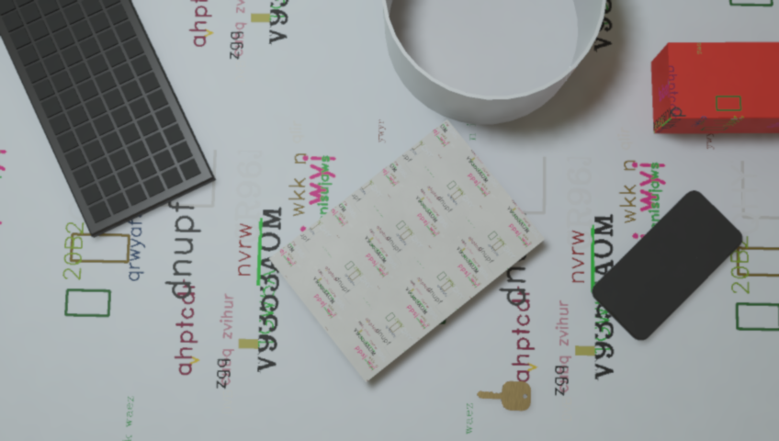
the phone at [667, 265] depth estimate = 1051 millimetres
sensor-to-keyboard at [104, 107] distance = 1061 millimetres
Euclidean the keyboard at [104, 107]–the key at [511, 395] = 479 millimetres
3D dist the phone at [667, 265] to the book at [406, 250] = 251 millimetres
